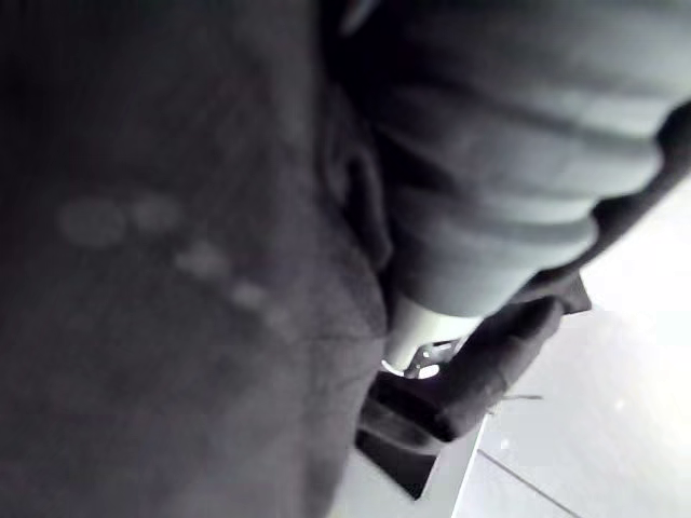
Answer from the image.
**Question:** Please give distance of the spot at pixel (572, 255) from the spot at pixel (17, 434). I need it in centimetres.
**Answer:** Close to 9.0 centimetres.

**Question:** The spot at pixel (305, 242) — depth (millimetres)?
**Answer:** Its depth is about 60 millimetres.

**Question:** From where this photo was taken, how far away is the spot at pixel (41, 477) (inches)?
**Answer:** The spot at pixel (41, 477) sits about 1.6 inches away.

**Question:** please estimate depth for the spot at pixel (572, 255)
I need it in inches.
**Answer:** 2.5 inches, roughly.

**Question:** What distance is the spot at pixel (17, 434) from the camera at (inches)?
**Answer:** I'd estimate 1.5 inches.

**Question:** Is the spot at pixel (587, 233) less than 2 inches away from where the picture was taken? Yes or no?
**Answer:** no

